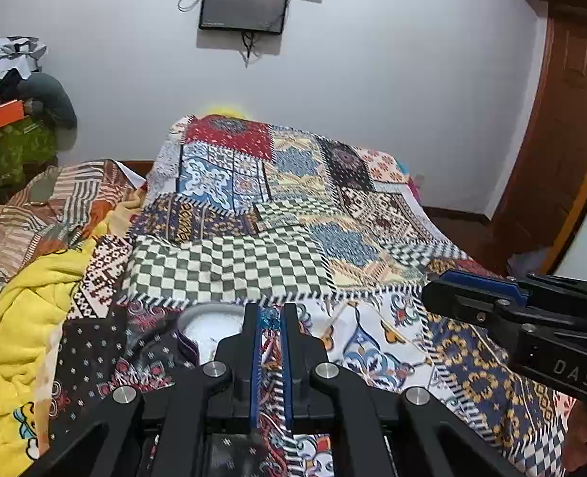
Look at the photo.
| estimated depth of the point at column 26, row 313 | 26 cm |
| foreground pick, the yellow blanket at column 34, row 314 vs the point at column 380, row 418 | The point at column 380, row 418 |
| the point at column 314, row 399 depth estimate | 7 cm |
| the point at column 482, row 166 distance from viewpoint | 185 cm |
| camera depth of the point at column 406, row 263 | 50 cm |
| depth to the point at column 70, row 211 | 70 cm |
| the point at column 483, row 380 distance from viewpoint | 25 cm |
